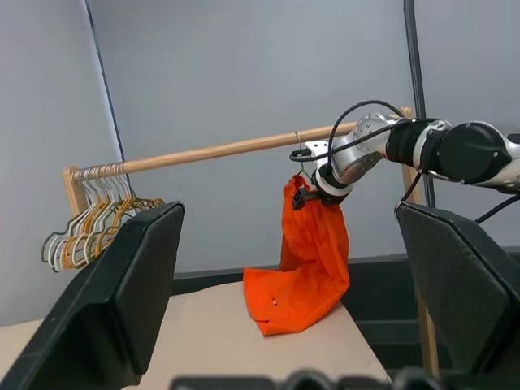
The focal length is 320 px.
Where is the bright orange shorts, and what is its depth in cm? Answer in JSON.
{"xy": [305, 260], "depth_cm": 66.8}
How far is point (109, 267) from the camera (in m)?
0.07
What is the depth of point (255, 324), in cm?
54.7
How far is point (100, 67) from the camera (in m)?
1.38
